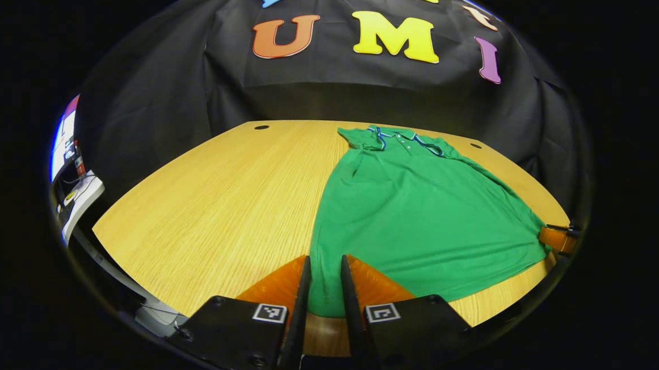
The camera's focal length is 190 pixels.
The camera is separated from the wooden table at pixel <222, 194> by 9.4 inches.
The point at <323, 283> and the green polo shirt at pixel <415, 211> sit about 6.0 inches from each other.
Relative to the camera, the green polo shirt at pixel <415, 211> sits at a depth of 8.4 inches.
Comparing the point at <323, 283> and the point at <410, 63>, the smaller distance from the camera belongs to the point at <323, 283>.
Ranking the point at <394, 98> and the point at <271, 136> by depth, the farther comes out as the point at <394, 98>.
